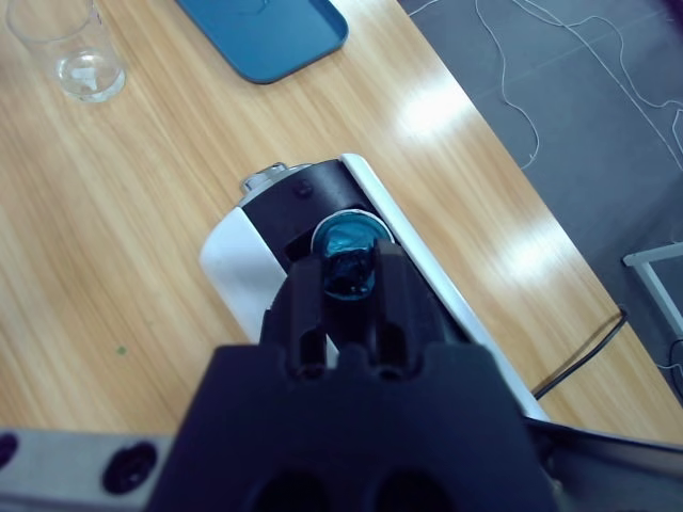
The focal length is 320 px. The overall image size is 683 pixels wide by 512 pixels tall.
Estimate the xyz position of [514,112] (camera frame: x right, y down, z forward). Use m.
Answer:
(0.815, -0.784, 1.562)

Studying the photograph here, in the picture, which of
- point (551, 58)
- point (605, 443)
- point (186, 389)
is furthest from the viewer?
point (551, 58)

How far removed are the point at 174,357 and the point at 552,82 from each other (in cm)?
215.3

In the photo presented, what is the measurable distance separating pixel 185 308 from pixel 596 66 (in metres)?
2.50

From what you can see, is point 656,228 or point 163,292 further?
point 656,228

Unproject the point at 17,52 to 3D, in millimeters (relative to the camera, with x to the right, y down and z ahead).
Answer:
(-362, -238, 319)

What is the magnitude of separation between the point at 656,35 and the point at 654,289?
1972 mm

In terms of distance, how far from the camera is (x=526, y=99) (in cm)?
160.0

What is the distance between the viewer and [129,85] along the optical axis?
34.2cm

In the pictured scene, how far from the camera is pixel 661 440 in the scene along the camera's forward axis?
1.339ft

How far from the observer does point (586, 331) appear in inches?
16.39

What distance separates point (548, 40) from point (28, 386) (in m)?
2.47

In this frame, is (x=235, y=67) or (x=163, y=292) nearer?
(x=163, y=292)

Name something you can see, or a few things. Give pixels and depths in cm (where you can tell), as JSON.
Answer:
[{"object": "blue capsule", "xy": [347, 238]}, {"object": "coffee machine", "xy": [240, 272], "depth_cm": 13.1}]

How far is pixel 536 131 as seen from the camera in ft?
5.13

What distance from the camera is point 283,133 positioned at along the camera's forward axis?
374 millimetres

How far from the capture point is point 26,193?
29.5 cm

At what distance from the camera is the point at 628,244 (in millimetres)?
1539
